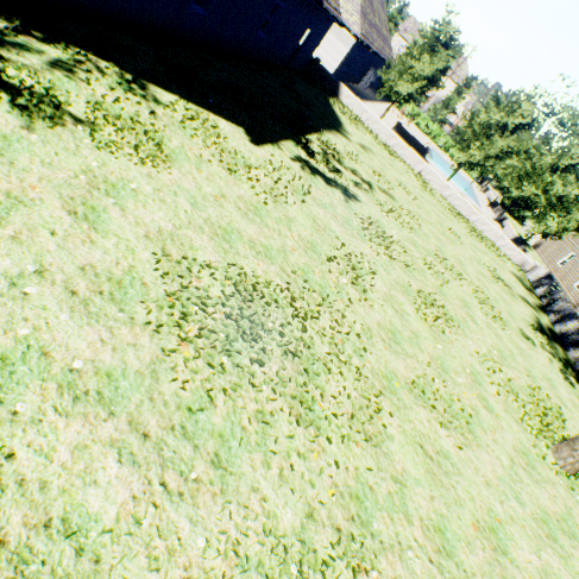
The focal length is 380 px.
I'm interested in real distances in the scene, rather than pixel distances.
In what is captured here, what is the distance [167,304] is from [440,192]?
79.3 ft

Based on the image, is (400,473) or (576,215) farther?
(576,215)

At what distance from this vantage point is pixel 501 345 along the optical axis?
12245 mm

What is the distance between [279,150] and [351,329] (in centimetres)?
659

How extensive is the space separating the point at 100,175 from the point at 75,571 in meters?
4.92

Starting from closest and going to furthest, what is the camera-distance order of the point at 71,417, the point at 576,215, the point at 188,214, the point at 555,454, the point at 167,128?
the point at 71,417 < the point at 188,214 < the point at 167,128 < the point at 555,454 < the point at 576,215

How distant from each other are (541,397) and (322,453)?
966 cm

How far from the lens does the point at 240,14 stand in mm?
13913

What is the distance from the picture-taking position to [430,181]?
24.9 meters

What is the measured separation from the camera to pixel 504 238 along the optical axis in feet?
81.3

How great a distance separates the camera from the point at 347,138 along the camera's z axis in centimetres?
1845

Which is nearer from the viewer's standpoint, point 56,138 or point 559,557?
point 56,138

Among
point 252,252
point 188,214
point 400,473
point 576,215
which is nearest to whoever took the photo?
point 400,473

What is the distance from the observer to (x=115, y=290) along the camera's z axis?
4.71 m

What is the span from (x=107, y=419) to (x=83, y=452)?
34 cm

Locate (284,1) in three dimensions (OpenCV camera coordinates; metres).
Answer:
(-0.18, -12.37, 15.57)

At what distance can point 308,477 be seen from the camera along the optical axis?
4.70m

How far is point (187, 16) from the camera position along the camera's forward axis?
11.8 m

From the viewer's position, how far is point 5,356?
3.58 meters

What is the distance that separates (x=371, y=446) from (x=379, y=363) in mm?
1858

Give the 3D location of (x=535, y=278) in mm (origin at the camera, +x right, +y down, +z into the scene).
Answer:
(15838, -727, 23699)

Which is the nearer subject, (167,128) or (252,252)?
(252,252)

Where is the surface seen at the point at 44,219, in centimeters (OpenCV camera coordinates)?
(-297, -87, 474)
